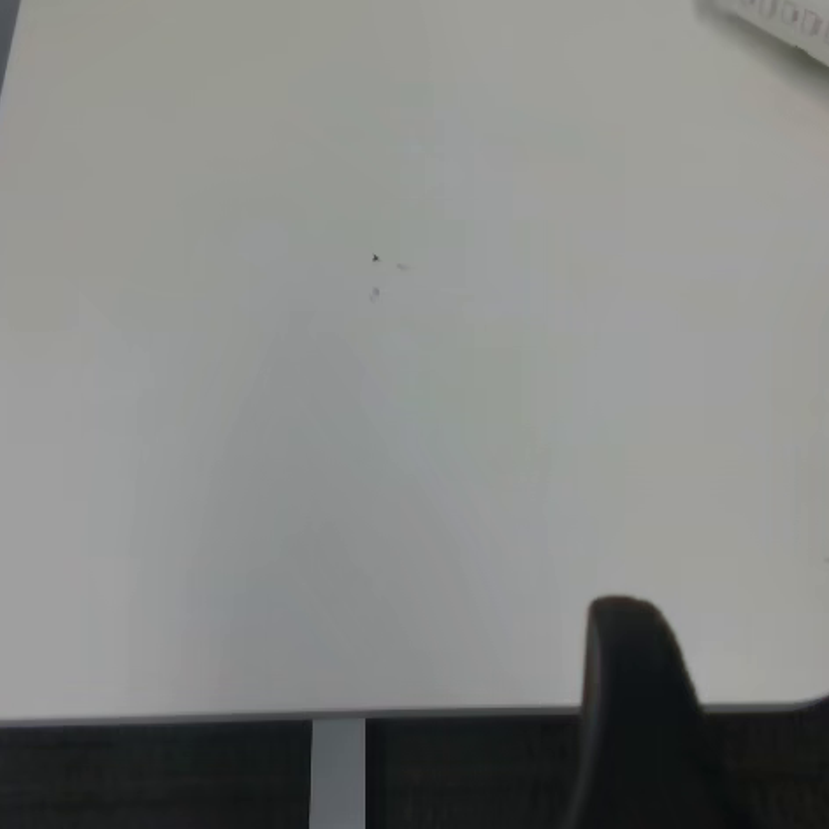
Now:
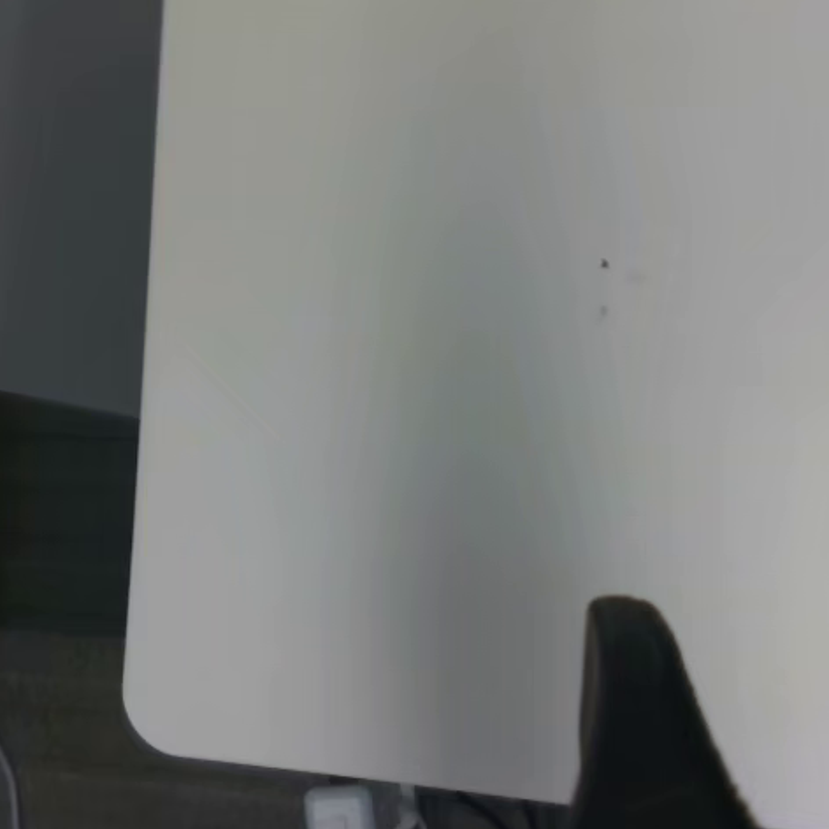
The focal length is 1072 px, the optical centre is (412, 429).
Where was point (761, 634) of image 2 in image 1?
[537, 537]
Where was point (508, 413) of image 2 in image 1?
[307, 375]
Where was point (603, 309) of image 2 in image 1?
[387, 292]
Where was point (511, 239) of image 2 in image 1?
[309, 244]
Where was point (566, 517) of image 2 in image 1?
[361, 455]
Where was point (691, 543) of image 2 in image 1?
[471, 467]
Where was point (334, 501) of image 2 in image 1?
[142, 459]
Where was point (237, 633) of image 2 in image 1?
[34, 588]
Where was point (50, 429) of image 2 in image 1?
out of view
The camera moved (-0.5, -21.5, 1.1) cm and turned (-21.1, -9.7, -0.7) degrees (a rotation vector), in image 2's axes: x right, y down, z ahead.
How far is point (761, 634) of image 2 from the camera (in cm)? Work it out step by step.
In image 1: (537, 537)
Lens distortion: small
Corrected for the turn = (537, 537) rotated by (21.1, 9.7, 0.7) degrees = (737, 133)
Parallax in y = 133 - 634 = -501 px
Pixels from centre = 133 - 429 = -296 px
Depth = (focal length * move down - pixels from centre * move ahead) / parallax = (1072 * (-21.5) - (-296) * 1.1) / (-501) = (-23048 - (-325.6)) / (-501) = -22722.4 / (-501) = 45.4 cm
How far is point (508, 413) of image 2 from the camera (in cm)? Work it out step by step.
In image 1: (307, 375)
Lens distortion: small
Corrected for the turn = (307, 375) rotated by (21.1, 9.7, 0.7) degrees = (493, -49)
Parallax in y = -49 - 413 = -462 px
Pixels from centre = -49 - 429 = -478 px
Depth = (focal length * move down - pixels from centre * move ahead) / parallax = (1072 * (-21.5) - (-478) * 1.1) / (-462) = (-23048 - (-525.8)) / (-462) = -22522.2 / (-462) = 48.7 cm
